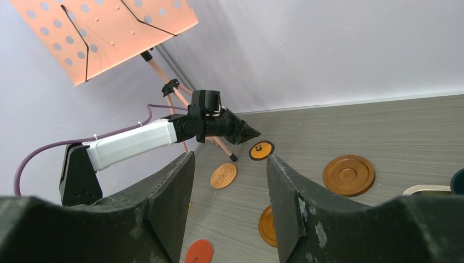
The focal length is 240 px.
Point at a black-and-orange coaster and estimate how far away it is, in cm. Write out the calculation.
Location: (261, 149)
Edge pixels: (251, 158), (271, 142)
Span in the image = sqrt((271 - 251)^2 + (158 - 142)^2) = 26 px
Actual span ≈ 8.3 cm
Depth = focal length * actual span / span in the image = 240 * 8.3 / 26 = 76.6 cm
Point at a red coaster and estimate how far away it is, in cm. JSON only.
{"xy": [200, 251], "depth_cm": 60.5}
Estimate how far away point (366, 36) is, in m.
0.575
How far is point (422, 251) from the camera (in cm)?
3.2
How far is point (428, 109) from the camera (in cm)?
55.3
